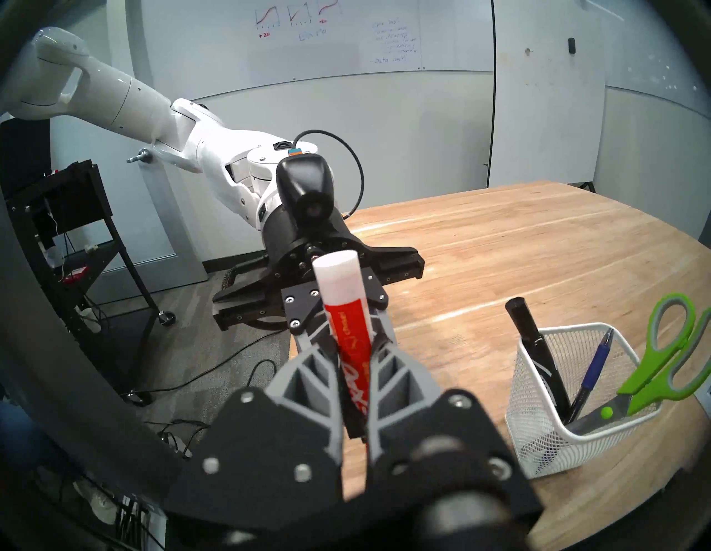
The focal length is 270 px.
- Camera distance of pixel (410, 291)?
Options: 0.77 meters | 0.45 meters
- 0.45 meters
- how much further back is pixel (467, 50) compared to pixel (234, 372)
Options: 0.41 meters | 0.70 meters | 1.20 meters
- 0.41 meters
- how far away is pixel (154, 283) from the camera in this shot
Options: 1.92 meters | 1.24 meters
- 1.92 meters
